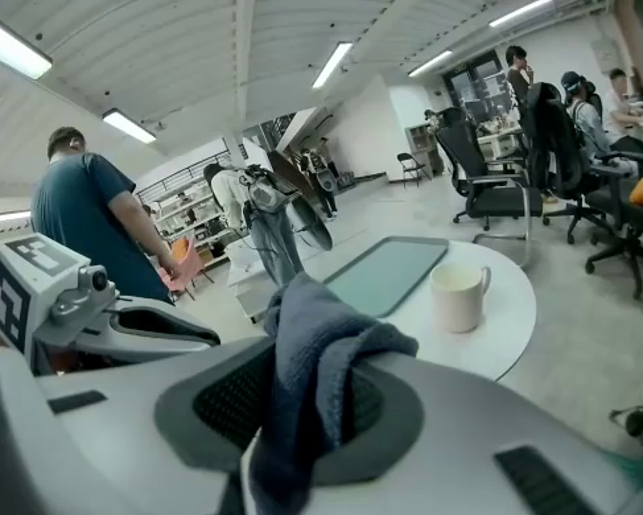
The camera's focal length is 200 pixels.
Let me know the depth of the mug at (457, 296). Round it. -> 0.3 m
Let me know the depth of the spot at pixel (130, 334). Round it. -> 0.1 m
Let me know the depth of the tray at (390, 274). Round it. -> 0.5 m
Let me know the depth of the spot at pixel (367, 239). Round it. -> 2.5 m
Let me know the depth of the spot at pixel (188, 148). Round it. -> 3.3 m
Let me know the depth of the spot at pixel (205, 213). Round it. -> 3.4 m
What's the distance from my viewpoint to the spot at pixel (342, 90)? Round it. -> 3.8 m
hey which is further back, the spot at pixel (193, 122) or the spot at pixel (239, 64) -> The spot at pixel (193, 122)
